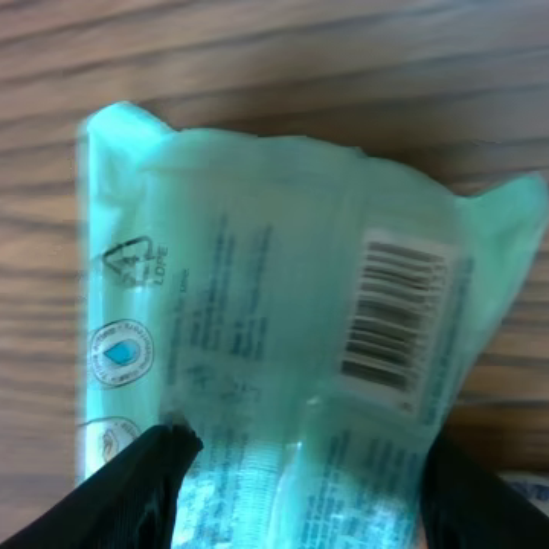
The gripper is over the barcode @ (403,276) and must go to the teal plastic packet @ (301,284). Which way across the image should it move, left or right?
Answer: left
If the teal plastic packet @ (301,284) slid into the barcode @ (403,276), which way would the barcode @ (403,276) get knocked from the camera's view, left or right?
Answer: right
